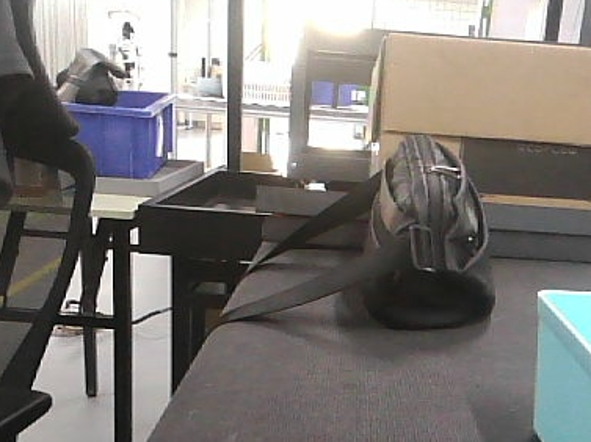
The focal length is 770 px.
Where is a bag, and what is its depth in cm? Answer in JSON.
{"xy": [422, 270], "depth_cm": 71.9}
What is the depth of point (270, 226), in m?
1.09
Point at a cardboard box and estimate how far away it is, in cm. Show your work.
Pixel: (551, 124)
Opposite edges: (535, 203), (548, 45)
Size in pixels = √((548 - 535)² + (203 - 45)²) = 159 px
Physical size ≈ 21.2 cm
Depth = focal length · physical size / size in pixels = 770 · 21.2 / 159 = 102.7 cm
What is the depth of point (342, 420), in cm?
55.9
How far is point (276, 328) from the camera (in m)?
0.76
